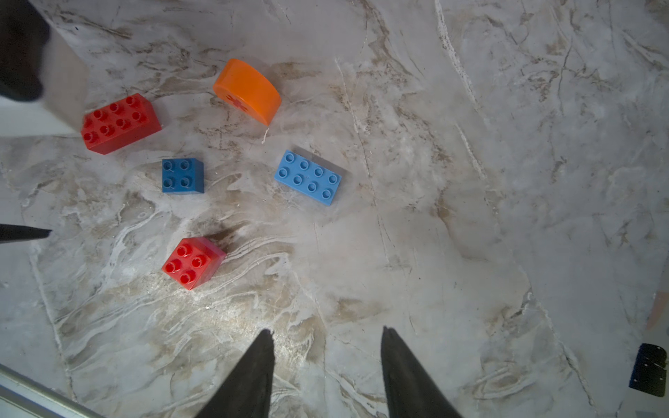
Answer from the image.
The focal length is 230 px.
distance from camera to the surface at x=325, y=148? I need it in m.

About 0.265 m.

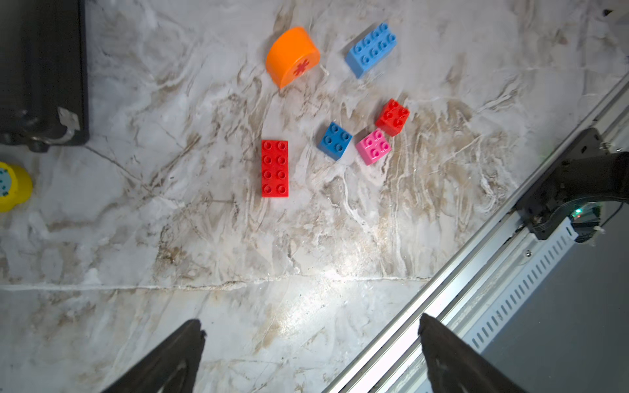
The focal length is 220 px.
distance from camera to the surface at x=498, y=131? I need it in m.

About 0.343 m.

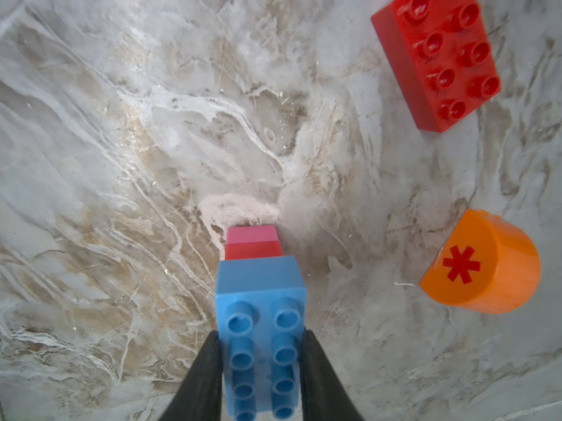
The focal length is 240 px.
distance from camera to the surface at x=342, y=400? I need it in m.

About 0.063 m.

